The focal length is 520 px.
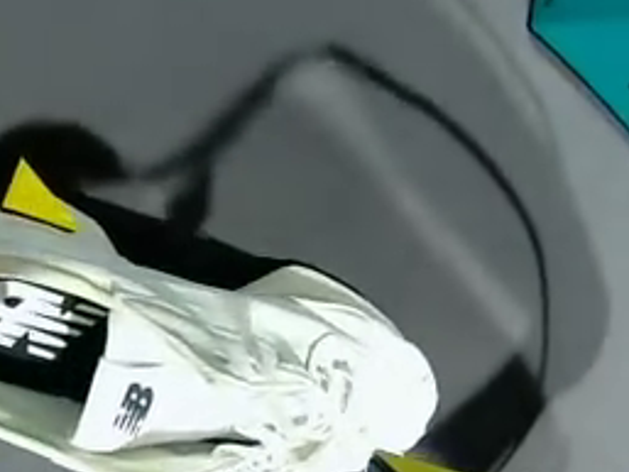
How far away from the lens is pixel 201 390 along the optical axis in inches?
6.60

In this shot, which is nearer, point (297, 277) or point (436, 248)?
point (297, 277)

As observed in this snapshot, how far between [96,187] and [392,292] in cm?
18.5

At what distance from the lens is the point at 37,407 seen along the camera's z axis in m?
0.172

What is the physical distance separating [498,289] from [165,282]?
266 millimetres

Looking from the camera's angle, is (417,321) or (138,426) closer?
(138,426)

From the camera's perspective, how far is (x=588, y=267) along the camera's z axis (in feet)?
1.368

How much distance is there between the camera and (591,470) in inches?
20.47

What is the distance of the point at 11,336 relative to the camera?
18.3cm

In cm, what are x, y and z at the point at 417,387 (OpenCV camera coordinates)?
(5.7, 7.8, 26.5)

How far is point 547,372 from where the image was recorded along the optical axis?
418mm

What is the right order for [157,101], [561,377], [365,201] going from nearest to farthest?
[157,101] < [365,201] < [561,377]

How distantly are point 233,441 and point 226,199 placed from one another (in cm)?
12.2

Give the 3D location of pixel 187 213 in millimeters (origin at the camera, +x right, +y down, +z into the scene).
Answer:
(-63, -11, 252)

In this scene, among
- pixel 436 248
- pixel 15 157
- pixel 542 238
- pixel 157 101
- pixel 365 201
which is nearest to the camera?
pixel 15 157

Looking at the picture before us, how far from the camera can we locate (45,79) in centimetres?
20.9

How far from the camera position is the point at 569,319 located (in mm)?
417

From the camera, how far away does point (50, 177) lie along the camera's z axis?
218 millimetres

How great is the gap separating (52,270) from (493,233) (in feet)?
0.953

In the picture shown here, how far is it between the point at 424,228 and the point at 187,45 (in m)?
0.177

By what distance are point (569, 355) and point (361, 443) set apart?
29.3 cm

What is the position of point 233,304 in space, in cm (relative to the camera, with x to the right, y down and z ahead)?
(-3.0, 2.6, 19.2)
